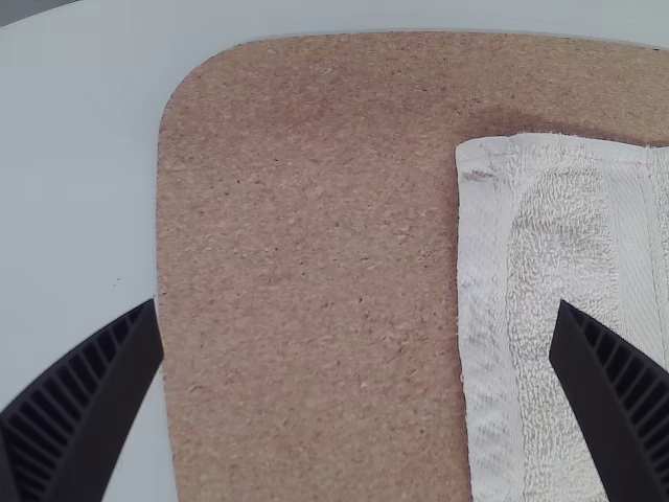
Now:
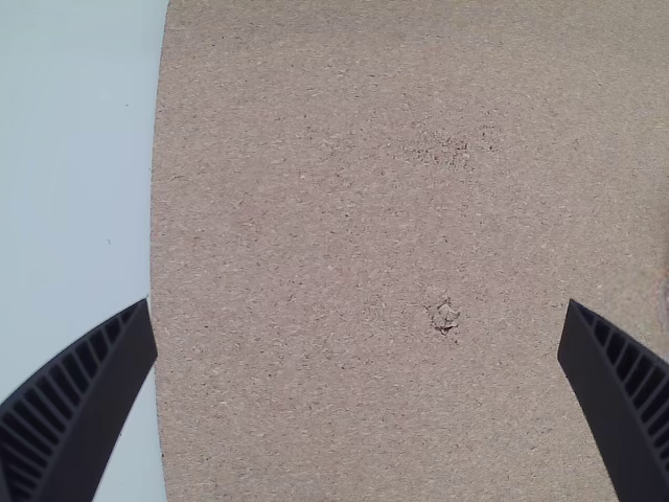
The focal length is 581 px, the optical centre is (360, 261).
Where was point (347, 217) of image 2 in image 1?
[423, 430]
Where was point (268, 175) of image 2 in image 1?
[318, 382]
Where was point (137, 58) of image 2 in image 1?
[125, 209]
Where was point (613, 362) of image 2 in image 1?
on the gripper
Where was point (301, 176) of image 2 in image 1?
[362, 382]
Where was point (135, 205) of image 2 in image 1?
[148, 418]
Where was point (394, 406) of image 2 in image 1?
out of view
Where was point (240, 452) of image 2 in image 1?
out of view
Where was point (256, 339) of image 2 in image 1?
out of view
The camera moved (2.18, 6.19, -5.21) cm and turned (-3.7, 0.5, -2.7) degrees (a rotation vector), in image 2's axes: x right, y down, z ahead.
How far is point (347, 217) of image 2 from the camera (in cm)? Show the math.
In image 1: (423, 430)
Lens distortion: too large to triangulate
Depth ≈ 23.6 cm
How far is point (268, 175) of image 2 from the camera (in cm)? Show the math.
In image 1: (318, 382)
Lens distortion: small
Without the rotation = (318, 382) rotated by (3.7, -0.5, 2.7) degrees = (309, 341)
Parallax in y = 341 − 175 = 166 px
Pixels from centre = 341 − 261 = 80 px
Depth = (focal length × move down − pixels from centre × move ahead) / parallax = (581 × 6.19 − 80 × (-5.21)) / 166 = (3596.39 − (-416.8)) / 166 = 4013.19 / 166 = 24.2 cm
